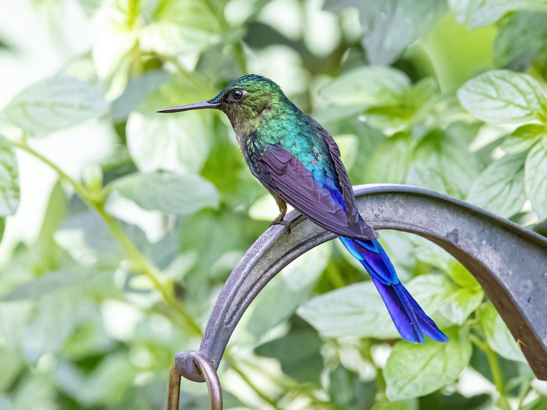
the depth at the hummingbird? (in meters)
Around 0.218 m.
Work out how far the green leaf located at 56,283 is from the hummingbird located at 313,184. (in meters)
Around 0.108 m.
